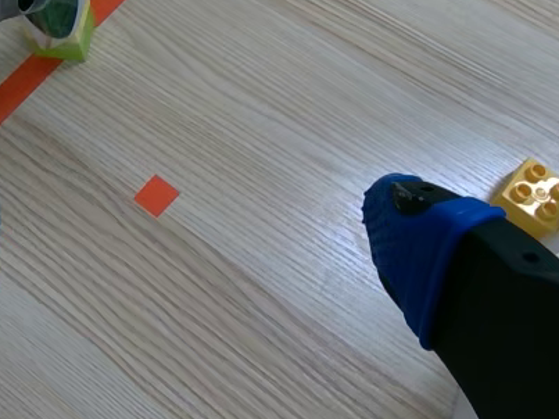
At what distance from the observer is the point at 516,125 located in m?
0.349

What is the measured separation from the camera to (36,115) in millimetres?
319

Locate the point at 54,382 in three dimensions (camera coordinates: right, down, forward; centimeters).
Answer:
(-11.6, 8.9, 27.4)

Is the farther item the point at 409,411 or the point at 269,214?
the point at 269,214

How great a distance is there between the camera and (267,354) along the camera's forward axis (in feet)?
0.951

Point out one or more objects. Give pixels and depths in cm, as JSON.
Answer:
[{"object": "yellow studded block", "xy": [536, 192], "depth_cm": 31.1}]

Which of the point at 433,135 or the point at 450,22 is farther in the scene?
the point at 450,22

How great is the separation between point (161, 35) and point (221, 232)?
0.458 feet

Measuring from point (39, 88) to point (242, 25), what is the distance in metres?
0.137

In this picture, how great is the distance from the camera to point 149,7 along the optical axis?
1.154ft

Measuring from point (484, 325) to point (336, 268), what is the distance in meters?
0.216

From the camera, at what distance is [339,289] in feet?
1.000

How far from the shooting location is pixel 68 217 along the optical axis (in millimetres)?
302

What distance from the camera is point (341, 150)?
33.2cm

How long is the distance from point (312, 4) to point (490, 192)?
16.7cm

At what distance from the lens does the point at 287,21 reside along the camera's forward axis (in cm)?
35.8

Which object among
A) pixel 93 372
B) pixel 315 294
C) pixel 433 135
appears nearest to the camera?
pixel 93 372

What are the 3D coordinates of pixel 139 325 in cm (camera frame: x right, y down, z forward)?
(-7.5, 6.2, 28.7)
